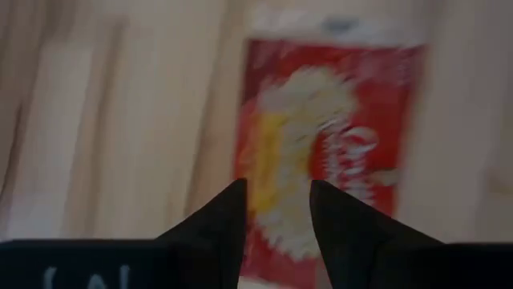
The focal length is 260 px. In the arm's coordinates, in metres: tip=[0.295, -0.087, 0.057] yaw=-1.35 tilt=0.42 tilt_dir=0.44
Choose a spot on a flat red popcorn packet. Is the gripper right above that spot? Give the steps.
Flat red popcorn packet: at (329, 144)
Where the gripper would land: (283, 182)
Error right in the picture ≈ 0.030 m
Error up in the picture ≈ 0.024 m
Picture right, in the arm's axes = (cos(yaw), sin(yaw)) = (cos(-1.35), sin(-1.35)) = (0.219, -0.976)
Picture up, in the arm's axes = (-sin(yaw), cos(yaw)) = (0.976, 0.219)
Move = error right × picture right + error up × picture up = 0.030 × (0.219, -0.976) + 0.024 × (0.976, 0.219) = (0.030, -0.024) m
Goal = tip + move = (0.295, -0.087) + (0.030, -0.024) = (0.325, -0.111) m
Distance to move = √(0.030² + (-0.024)²) = 0.038 m
Lined up (within 0.02 m)? 0.038 ≥ 0.02, so no
